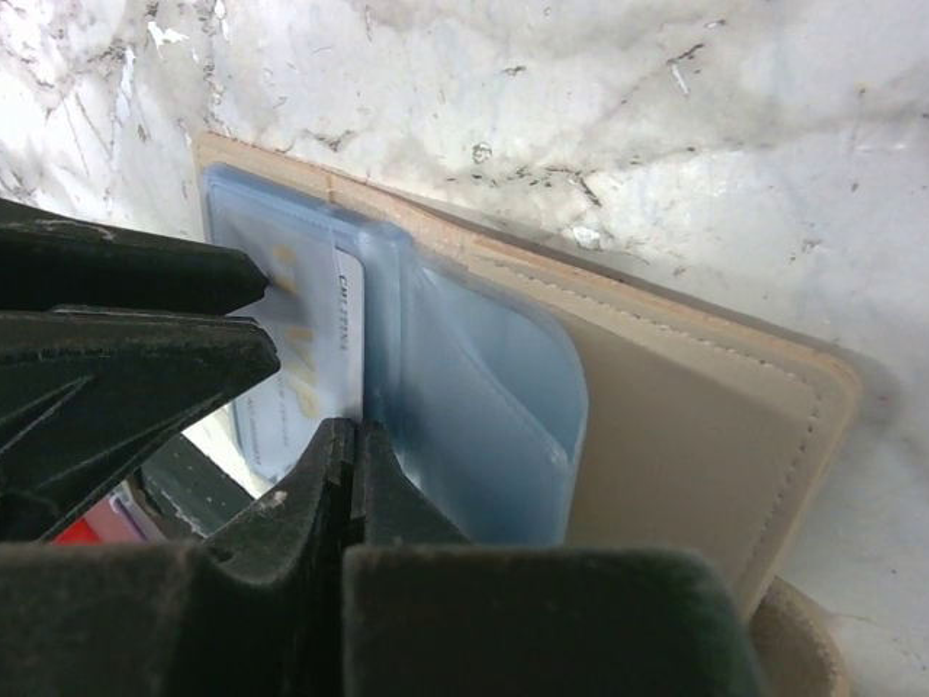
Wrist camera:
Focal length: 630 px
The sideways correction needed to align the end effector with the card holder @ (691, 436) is 5.2 cm to the right.
